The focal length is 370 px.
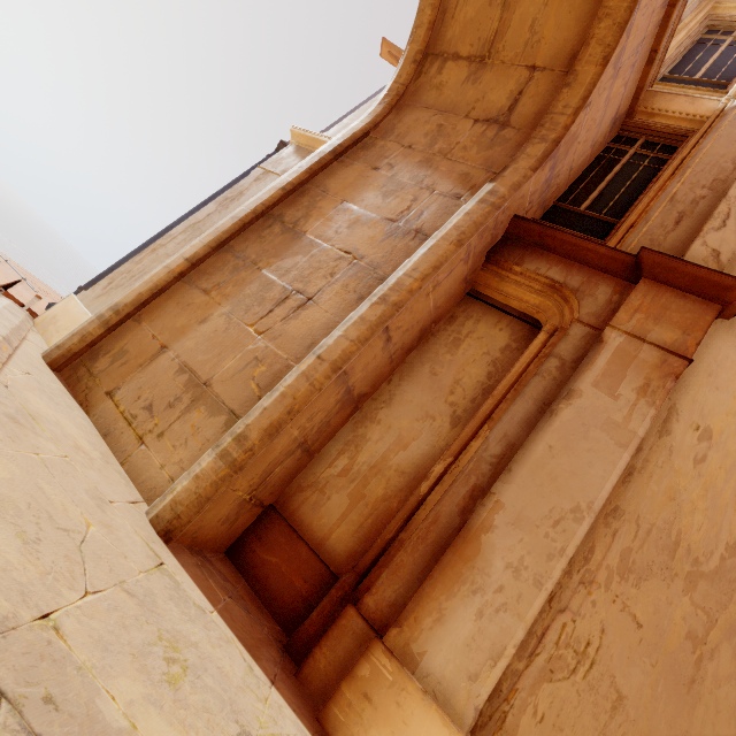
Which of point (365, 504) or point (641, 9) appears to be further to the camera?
point (641, 9)

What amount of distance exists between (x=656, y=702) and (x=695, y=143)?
623 cm

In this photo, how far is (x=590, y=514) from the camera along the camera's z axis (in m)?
2.66

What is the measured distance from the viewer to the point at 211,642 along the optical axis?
2.09m

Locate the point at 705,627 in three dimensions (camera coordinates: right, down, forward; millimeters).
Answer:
(2409, 1851, 2627)

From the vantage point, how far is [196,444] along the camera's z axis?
312 cm

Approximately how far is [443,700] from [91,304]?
5.51m

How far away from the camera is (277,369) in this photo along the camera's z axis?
3.38 meters

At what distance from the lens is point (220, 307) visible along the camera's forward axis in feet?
13.0

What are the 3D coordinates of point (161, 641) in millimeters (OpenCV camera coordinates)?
(-1000, 1323, 1783)

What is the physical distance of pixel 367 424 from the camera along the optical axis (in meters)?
3.83

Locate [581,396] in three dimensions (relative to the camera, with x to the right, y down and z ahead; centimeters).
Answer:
(180, 24, 311)

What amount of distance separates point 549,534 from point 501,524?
319mm

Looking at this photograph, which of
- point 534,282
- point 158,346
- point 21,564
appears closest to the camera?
point 21,564

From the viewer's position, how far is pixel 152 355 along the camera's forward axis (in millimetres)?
3752

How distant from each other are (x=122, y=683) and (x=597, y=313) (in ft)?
14.0

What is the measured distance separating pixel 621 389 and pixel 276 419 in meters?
2.87

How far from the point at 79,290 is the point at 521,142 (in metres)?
6.14

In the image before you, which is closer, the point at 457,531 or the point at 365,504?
the point at 457,531

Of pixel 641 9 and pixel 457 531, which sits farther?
pixel 641 9

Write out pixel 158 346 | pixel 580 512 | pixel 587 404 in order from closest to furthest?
pixel 580 512
pixel 587 404
pixel 158 346

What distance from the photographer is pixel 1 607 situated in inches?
50.9

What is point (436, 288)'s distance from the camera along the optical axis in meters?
3.82
